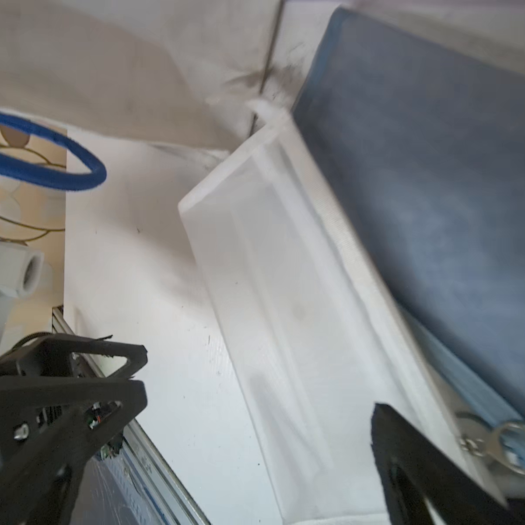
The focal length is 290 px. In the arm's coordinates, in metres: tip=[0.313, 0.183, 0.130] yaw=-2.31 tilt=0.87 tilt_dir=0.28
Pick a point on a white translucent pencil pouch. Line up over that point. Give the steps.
White translucent pencil pouch: at (287, 318)
Spot straight below the gripper: (368, 339)
Error right in the image ≈ -0.059 m
Error up in the image ≈ 0.002 m
Image right, in the arm's axes = (cos(yaw), sin(yaw)) = (cos(-2.31), sin(-2.31)) = (-0.674, -0.739)
Image up, in the arm's axes = (-sin(yaw), cos(yaw)) = (0.739, -0.674)
Move = error right × image right + error up × image up = -0.059 × (-0.674, -0.739) + 0.002 × (0.739, -0.674) = (0.041, 0.042) m
Goal = tip + move = (0.313, 0.183) + (0.041, 0.042) = (0.354, 0.225) m
Length of the move = √(0.041² + 0.042²) = 0.059 m
Lined up already (within 0.02 m)? 0.059 ≥ 0.02, so no
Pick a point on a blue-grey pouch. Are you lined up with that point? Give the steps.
Blue-grey pouch: at (477, 228)
Spot straight below the gripper: (368, 339)
Error right in the image ≈ 0.049 m
Error up in the image ≈ 0.064 m
Image right, in the arm's axes = (cos(yaw), sin(yaw)) = (cos(-2.31), sin(-2.31)) = (-0.674, -0.739)
Image up, in the arm's axes = (-sin(yaw), cos(yaw)) = (0.739, -0.674)
Move = error right × image right + error up × image up = 0.049 × (-0.674, -0.739) + 0.064 × (0.739, -0.674) = (0.014, -0.079) m
Goal = tip + move = (0.313, 0.183) + (0.014, -0.079) = (0.327, 0.104) m
Length of the move = √(0.014² + (-0.079)²) = 0.080 m
Lined up (within 0.02 m)? 0.080 ≥ 0.02, so no
